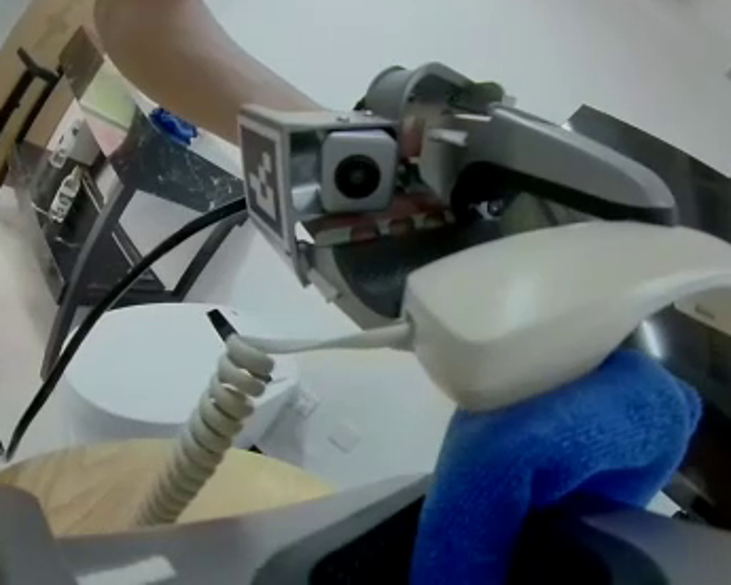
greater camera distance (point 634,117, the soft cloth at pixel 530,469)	point 634,117
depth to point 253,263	117.9 cm
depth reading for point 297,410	115.1 cm
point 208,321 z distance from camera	92.7 cm
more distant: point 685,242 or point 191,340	point 191,340
